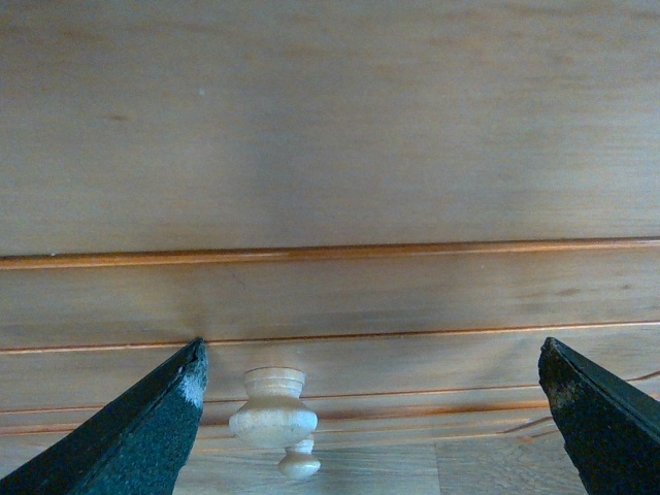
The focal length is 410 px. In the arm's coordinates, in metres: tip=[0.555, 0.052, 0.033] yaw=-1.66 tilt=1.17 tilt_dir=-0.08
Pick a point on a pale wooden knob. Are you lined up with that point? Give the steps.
Pale wooden knob: pixel (272, 418)
Where the gripper would land if it went straight down: (362, 344)
Gap right in the image ≈ -0.024 m
Gap up in the image ≈ -0.010 m
Image right, in the arm's axes = (cos(yaw), sin(yaw)) = (cos(-1.66), sin(-1.66)) = (-0.089, -0.996)
Image up, in the arm's axes = (-sin(yaw), cos(yaw)) = (0.996, -0.089)
Move = gap right × image right + gap up × image up = -0.024 × (-0.089, -0.996) + (-0.010) × (0.996, -0.089) = (-0.008, 0.025) m
Goal = tip + move = (0.555, 0.052) + (-0.008, 0.025) = (0.547, 0.077) m
Length of the move = √((-0.008)² + 0.025²) = 0.026 m
Lined up (within 0.02 m)? 0.026 ≥ 0.02, so no
